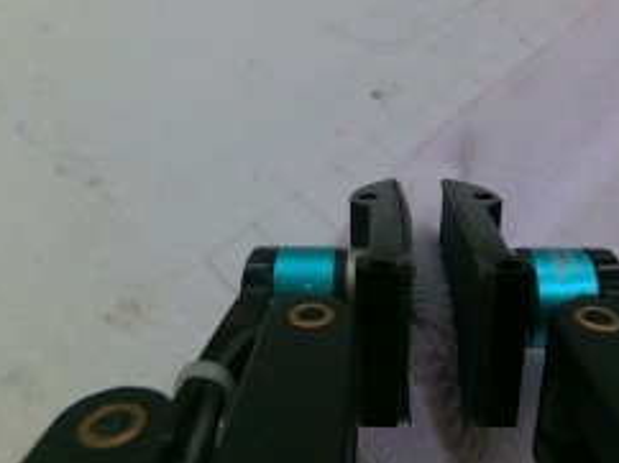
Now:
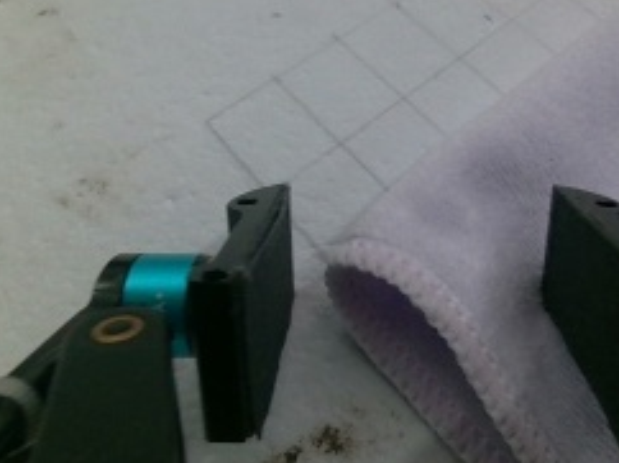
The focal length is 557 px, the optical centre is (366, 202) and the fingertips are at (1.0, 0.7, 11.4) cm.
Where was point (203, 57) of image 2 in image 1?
[203, 211]
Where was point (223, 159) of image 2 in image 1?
[217, 285]
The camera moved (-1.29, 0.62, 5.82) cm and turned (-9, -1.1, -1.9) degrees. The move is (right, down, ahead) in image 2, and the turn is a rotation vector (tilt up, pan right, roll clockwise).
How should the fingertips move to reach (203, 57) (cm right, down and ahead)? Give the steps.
Same point in image 1: (203, 211)
Lens distortion: small
Corrected for the turn = (203, 211) rotated by (9, 1.1, 1.9) degrees = (214, 118)
Parallax in y = 118 - 57 = 61 px
Pixels from centre = 118 - 202 = -84 px
Depth = (focal length * move down - pixels from centre * move ahead) / parallax = (557 * 0.62 - (-84) * 5.82) / 61 = (345.34 - (-488.88)) / 61 = 834.22 / 61 = 13.7 cm
Right of the camera = (x - centre x) * depth / focal length = (203 - 366) * 13.7 / 557 = -4.0 cm
Down from the camera = (y - centre y) * depth / focal length = (57 - 202) * 13.7 / 557 = -3.6 cm
Offset = (right, down, depth) - fingertips = (-4.0, -3.6, 13.7) - (1.0, 0.7, 11.4) = (-5.0, -4.3, 2.3) cm
If I closed now, would that point be between the fingertips? no
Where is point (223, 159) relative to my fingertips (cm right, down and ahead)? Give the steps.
Same point in image 1: (217, 285)
Lens distortion: small
Corrected for the turn = (217, 285) rotated by (9, 1.1, 1.9) degrees = (229, 192)
Parallax in y = 192 - 159 = 33 px
Pixels from centre = 192 - 202 = -10 px
Depth = (focal length * move down - pixels from centre * move ahead) / parallax = (557 * 0.62 - (-10) * 5.82) / 33 = (345.34 - (-58.2)) / 33 = 403.54 / 33 = 12.2 cm
Right of the camera = (x - centre x) * depth / focal length = (223 - 366) * 12.2 / 557 = -3.1 cm
Down from the camera = (y - centre y) * depth / focal length = (159 - 202) * 12.2 / 557 = -0.9 cm
Offset = (right, down, depth) - fingertips = (-3.1, -0.9, 12.2) - (1.0, 0.7, 11.4) = (-4.1, -1.6, 0.8) cm
If I closed now, would that point be between the fingertips? maybe
